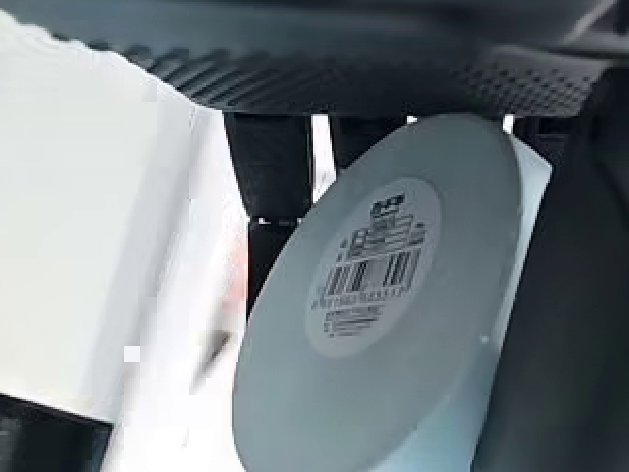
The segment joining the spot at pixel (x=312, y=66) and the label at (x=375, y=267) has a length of 3.2 centimeters.
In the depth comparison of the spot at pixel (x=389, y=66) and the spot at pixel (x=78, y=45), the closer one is the spot at pixel (x=389, y=66).
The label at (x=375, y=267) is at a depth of 9.7 centimeters.
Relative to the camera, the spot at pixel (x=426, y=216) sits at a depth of 9.3 centimeters.
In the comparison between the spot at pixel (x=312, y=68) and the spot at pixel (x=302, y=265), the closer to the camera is the spot at pixel (x=312, y=68).
